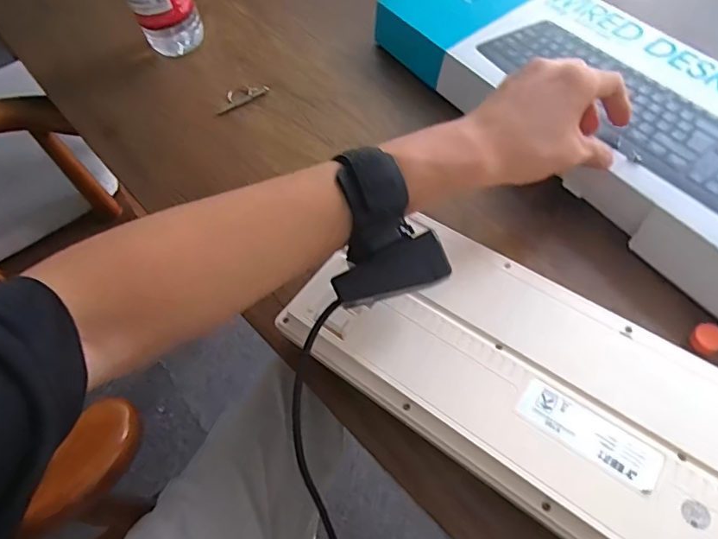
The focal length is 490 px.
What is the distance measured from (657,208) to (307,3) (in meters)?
0.50

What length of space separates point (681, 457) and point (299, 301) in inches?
9.80

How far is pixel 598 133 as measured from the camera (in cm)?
38.6

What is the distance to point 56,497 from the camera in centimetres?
38.5

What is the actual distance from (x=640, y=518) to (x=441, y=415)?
11.5cm

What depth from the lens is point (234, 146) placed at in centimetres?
49.5

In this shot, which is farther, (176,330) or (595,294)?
(595,294)

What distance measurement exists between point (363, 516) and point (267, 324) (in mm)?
763

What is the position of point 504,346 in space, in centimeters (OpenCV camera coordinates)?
(9.4, 5.0, 32.1)

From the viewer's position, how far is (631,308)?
0.36 meters

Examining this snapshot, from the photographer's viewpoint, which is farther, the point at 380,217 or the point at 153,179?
the point at 153,179

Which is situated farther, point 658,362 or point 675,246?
point 675,246

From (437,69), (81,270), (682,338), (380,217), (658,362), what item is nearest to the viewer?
(81,270)

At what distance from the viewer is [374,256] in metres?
0.29

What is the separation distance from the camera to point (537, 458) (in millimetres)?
281

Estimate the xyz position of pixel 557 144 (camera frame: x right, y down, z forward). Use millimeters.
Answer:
(128, -80, 318)

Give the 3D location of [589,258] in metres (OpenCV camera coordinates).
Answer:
(0.177, -0.008, 0.380)

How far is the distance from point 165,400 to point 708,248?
3.621ft

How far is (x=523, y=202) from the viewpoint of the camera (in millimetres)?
413

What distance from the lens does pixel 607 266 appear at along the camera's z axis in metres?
0.37

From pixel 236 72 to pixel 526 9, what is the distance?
30.6 cm

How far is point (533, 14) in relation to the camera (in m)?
0.47

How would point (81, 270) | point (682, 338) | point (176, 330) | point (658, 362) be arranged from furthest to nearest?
point (682, 338), point (658, 362), point (176, 330), point (81, 270)
